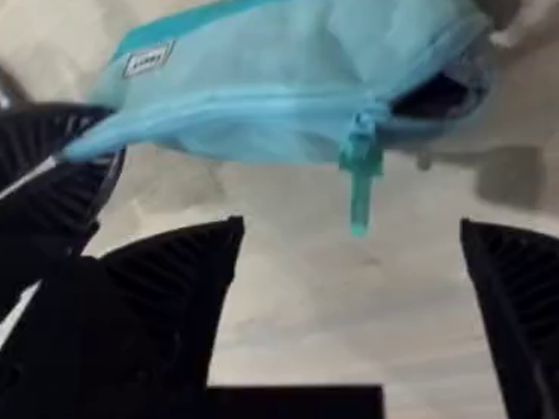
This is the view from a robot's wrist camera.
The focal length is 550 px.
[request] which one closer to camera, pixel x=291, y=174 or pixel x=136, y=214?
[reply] pixel x=291, y=174
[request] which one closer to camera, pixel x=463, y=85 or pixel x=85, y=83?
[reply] pixel x=463, y=85
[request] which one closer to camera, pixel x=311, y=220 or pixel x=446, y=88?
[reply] pixel x=446, y=88
